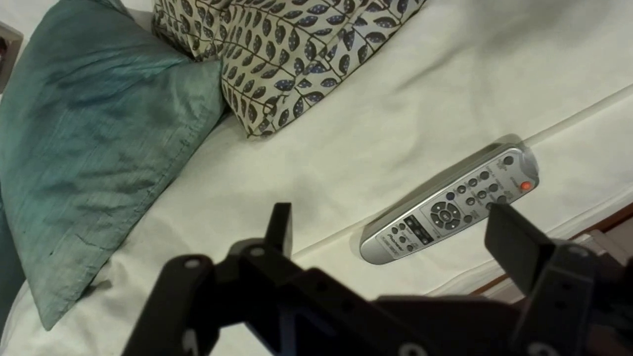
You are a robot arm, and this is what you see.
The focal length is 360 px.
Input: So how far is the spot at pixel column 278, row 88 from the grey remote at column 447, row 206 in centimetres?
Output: 19.8cm.
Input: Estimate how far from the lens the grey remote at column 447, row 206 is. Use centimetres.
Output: 31.1cm.
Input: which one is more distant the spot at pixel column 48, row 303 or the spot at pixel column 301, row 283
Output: The spot at pixel column 48, row 303.
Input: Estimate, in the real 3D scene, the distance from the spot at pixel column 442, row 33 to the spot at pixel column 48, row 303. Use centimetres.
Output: 54.8cm.
